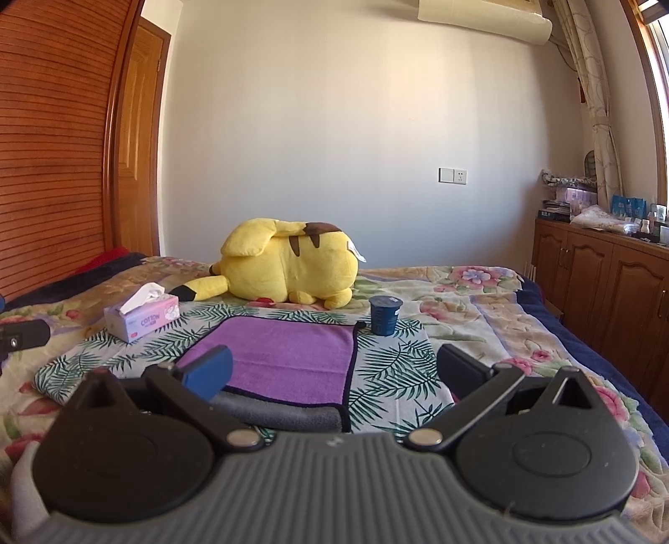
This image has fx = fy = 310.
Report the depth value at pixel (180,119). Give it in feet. Its depth is about 5.7 ft.
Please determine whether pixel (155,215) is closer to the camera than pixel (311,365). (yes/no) No
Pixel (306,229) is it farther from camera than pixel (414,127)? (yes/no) No
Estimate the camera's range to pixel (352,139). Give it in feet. Approximately 5.5 ft.
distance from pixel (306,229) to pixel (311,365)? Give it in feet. roughly 1.5 ft
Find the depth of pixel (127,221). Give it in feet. Looks like 5.2 ft.
